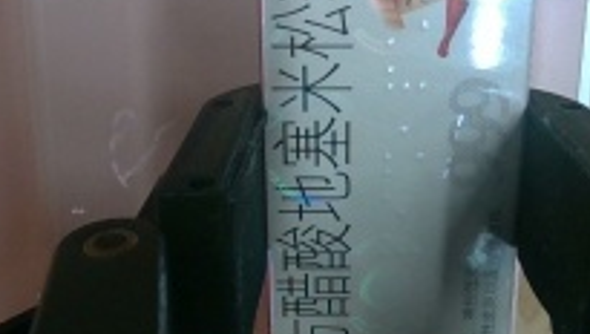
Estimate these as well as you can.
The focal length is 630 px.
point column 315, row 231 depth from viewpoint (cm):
9.8
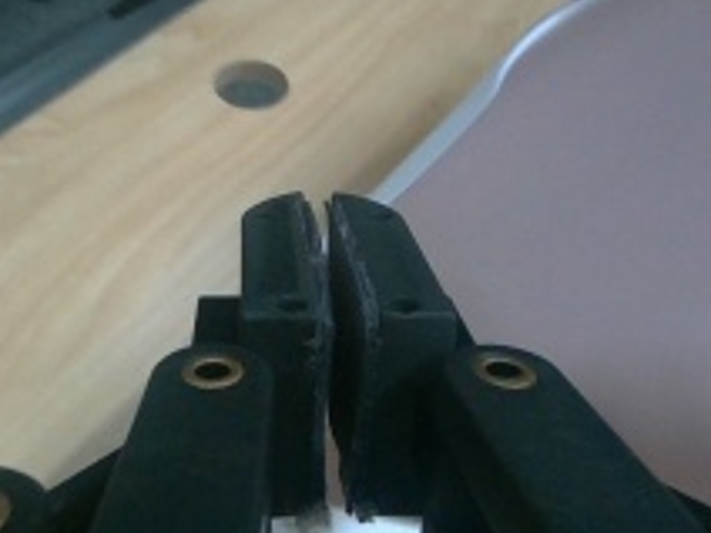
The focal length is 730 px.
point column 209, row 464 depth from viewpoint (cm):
6.1
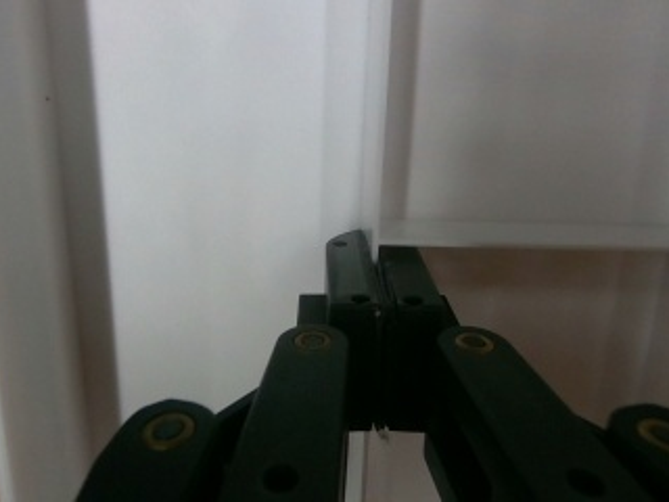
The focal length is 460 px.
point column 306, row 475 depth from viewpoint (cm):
4.9
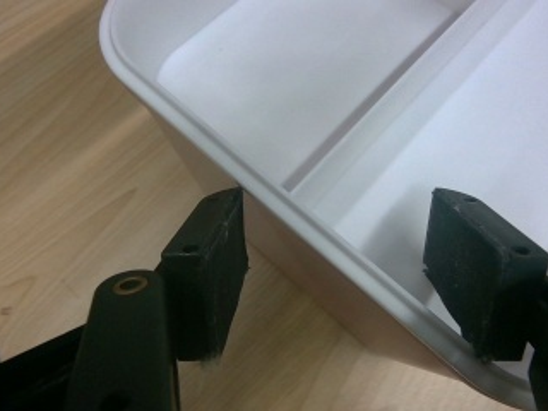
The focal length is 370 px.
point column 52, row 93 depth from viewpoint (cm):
25.7
